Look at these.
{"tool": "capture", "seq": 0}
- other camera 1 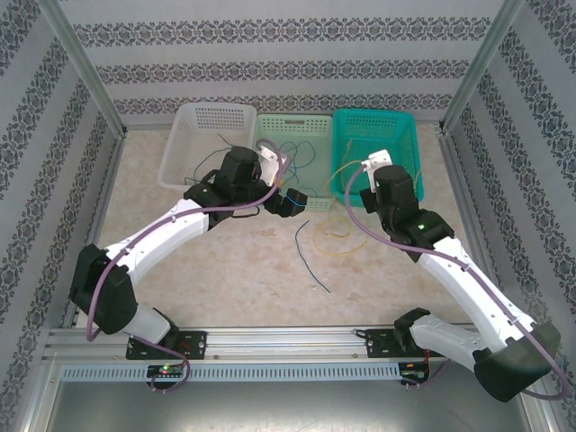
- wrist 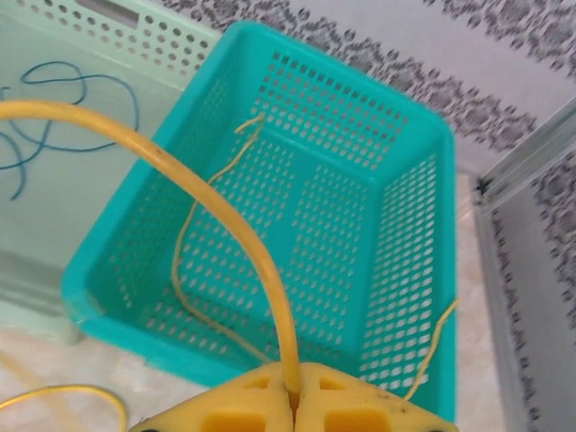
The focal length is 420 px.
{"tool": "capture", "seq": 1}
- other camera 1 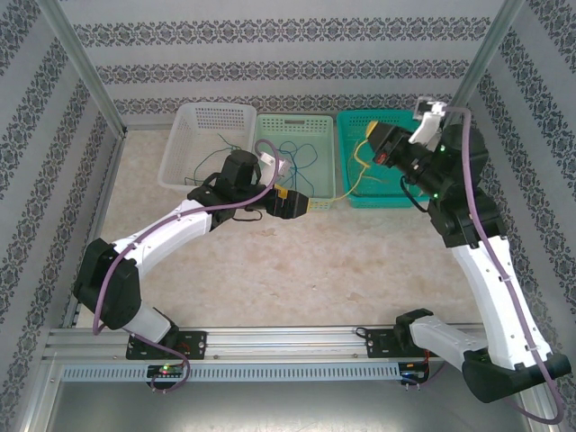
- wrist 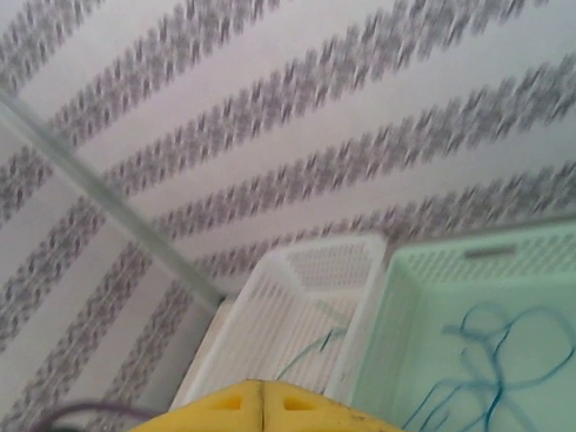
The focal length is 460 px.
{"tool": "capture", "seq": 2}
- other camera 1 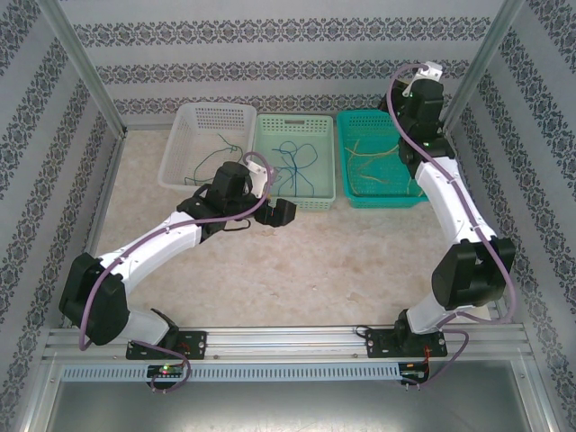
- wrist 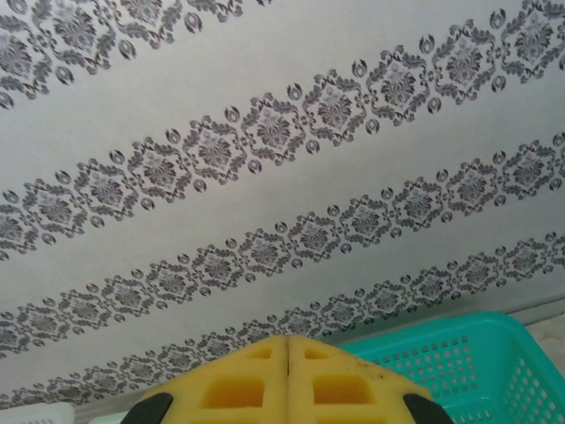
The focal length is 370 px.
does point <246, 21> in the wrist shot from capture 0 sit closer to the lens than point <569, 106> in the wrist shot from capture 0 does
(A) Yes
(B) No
A
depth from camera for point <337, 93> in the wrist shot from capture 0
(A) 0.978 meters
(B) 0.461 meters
B
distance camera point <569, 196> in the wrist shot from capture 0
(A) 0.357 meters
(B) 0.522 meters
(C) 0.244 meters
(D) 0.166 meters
B
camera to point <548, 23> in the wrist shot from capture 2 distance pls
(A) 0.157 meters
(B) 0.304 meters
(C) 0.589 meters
B
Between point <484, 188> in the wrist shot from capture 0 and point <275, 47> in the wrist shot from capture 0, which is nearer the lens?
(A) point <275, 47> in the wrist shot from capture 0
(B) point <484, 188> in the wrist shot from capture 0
A
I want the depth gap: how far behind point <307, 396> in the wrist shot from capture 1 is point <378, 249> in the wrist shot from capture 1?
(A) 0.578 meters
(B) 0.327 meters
A
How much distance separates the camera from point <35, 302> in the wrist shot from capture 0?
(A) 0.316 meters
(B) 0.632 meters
A
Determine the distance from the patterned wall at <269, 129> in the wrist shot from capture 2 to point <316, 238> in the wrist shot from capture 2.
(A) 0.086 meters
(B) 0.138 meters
B
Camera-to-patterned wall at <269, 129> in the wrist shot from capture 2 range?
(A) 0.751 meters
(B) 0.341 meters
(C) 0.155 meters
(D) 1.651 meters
B
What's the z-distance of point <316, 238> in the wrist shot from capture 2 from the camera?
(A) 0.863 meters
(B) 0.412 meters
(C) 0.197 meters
B
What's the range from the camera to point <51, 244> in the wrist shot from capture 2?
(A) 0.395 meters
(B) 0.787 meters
A
